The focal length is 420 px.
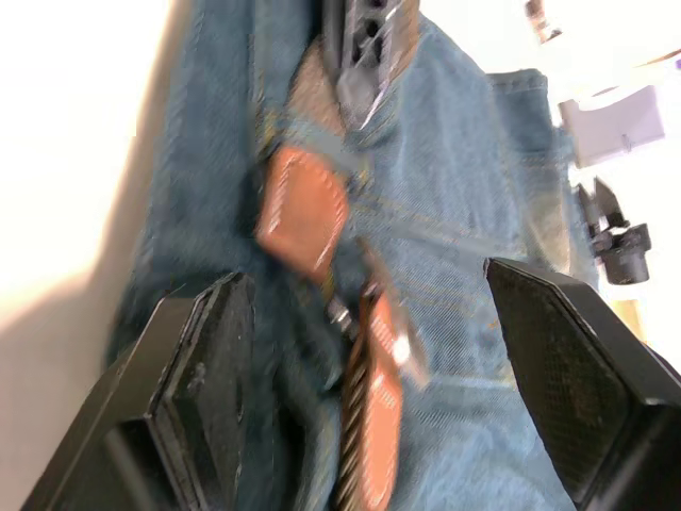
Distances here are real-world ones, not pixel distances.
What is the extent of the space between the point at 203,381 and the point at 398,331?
6.8cm

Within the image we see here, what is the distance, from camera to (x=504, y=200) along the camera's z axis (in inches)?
12.58

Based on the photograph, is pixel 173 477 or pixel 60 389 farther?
pixel 60 389

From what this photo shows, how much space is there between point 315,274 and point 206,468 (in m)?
0.061

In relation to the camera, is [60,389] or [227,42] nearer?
[60,389]

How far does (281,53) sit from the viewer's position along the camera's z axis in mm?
143

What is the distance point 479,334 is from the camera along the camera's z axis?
21.3 cm

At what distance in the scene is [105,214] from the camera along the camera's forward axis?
3.80 inches

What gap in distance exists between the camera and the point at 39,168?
8.9cm

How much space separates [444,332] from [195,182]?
12.9 cm

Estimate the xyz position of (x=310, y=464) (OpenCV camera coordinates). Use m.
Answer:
(-0.007, 0.048, 0.093)

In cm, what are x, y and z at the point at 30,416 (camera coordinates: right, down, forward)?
(-5.9, 3.2, 7.8)

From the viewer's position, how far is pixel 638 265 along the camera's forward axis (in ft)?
1.910

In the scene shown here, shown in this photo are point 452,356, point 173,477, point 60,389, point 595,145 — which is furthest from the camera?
point 595,145

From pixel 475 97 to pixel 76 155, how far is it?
0.299m

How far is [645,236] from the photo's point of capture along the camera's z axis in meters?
0.585

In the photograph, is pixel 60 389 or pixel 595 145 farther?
pixel 595 145

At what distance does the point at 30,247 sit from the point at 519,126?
38.1 centimetres

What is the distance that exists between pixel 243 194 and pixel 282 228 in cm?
1.5

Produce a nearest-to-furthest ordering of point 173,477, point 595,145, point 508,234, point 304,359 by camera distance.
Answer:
point 173,477 < point 304,359 < point 508,234 < point 595,145

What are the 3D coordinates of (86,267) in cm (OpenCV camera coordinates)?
(-5.6, 0.4, 9.1)

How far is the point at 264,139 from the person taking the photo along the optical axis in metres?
0.126

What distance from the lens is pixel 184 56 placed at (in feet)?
0.378
